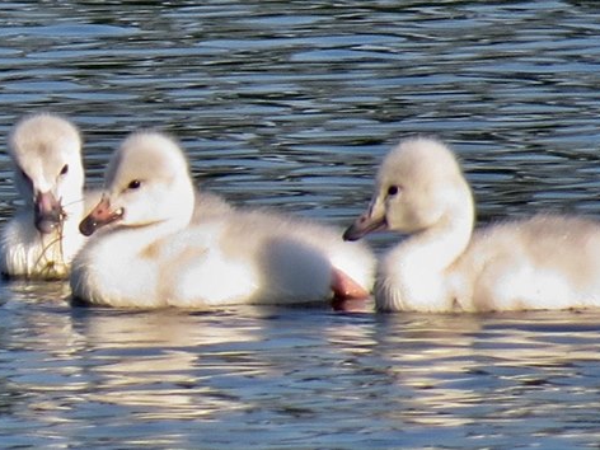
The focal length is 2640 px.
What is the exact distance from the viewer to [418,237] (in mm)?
11792

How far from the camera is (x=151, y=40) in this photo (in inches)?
779

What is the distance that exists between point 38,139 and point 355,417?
408cm

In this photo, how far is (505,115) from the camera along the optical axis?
16.4m

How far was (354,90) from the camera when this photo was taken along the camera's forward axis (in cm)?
1748

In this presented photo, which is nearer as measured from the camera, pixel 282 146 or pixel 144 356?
pixel 144 356

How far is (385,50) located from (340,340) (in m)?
8.26

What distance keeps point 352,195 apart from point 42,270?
178 cm

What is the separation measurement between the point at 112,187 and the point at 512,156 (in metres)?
3.51

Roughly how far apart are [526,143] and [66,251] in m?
3.27

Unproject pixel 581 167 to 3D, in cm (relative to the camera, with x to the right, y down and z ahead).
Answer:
(156, -32, 1468)

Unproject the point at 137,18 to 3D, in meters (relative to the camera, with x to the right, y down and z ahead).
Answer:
(-1.27, -1.62, 20.81)

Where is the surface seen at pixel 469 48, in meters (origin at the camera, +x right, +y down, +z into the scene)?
(1.22, -1.26, 18.93)

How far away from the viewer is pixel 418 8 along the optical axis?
2088 cm

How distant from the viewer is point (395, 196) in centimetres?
1175

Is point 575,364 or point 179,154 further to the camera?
point 179,154

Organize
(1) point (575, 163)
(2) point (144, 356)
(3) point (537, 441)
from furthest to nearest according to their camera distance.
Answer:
(1) point (575, 163), (2) point (144, 356), (3) point (537, 441)

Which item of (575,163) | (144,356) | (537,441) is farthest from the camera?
(575,163)

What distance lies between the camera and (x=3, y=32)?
20.3 meters

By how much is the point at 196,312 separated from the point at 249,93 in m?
5.61

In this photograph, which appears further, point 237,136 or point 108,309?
point 237,136

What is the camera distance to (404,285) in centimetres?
1168

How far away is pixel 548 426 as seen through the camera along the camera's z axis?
934cm
